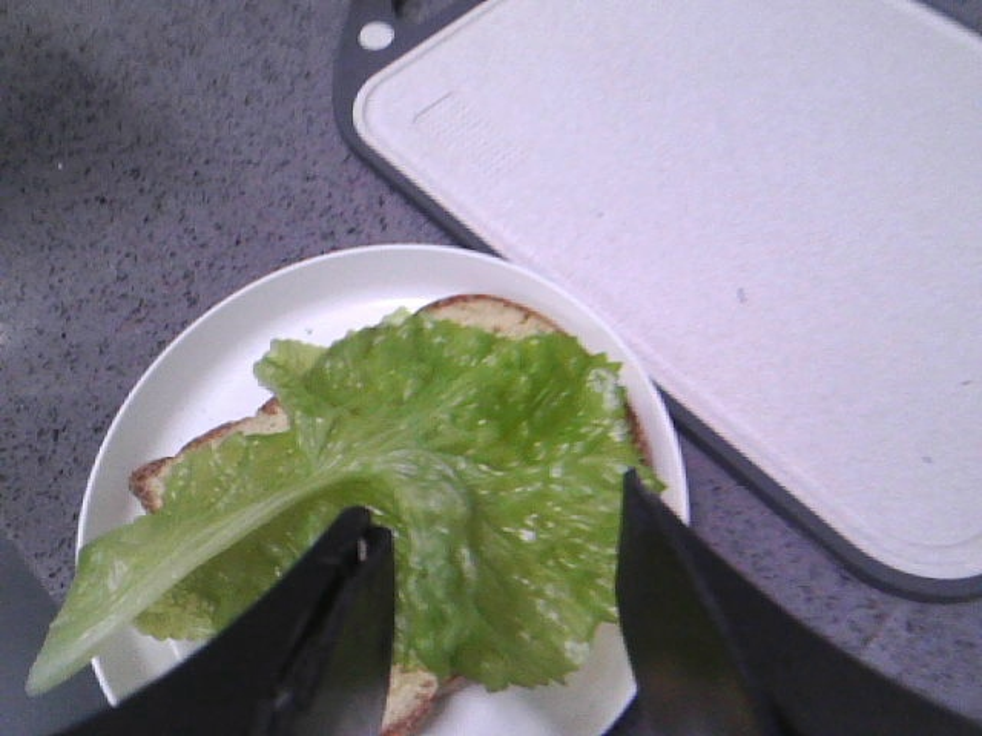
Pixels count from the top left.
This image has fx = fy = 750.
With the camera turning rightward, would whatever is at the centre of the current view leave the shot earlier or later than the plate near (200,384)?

later

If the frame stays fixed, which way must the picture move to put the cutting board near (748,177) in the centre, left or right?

left

